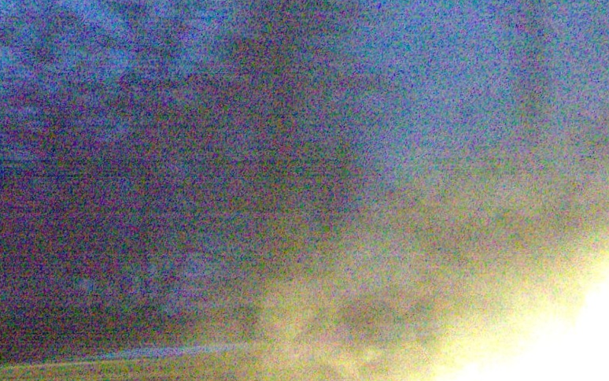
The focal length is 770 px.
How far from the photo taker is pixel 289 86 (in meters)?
12.3

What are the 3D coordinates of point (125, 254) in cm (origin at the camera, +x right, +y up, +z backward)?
(-951, -323, -4039)

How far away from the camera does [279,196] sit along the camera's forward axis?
1207cm

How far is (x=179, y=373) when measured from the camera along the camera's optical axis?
6266mm

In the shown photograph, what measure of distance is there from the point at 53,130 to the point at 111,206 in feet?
15.9

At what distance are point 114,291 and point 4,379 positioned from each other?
120 ft

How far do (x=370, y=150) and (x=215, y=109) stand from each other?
2.26 metres

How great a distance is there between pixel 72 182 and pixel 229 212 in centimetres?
2923

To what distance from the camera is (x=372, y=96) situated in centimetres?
1144

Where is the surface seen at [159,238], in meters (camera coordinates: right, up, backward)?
(-7.48, -2.34, -39.58)

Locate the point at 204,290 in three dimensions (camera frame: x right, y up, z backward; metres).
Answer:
(-1.54, -1.48, -11.87)

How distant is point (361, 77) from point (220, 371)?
5687 millimetres

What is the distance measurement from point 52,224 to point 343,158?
29848mm

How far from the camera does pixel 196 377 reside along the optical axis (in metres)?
6.36

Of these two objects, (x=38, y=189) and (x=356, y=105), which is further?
(x=38, y=189)

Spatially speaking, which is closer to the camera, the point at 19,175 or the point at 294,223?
the point at 294,223

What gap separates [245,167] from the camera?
1080cm

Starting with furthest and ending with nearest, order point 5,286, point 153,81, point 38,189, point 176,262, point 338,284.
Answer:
point 176,262
point 38,189
point 5,286
point 338,284
point 153,81

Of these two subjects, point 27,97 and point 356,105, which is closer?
point 356,105

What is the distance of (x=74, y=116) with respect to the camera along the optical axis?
34.8m

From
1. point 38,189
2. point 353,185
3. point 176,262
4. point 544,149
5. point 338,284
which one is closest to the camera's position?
point 353,185

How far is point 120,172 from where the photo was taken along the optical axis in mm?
36781

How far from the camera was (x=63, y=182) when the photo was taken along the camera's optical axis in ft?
125
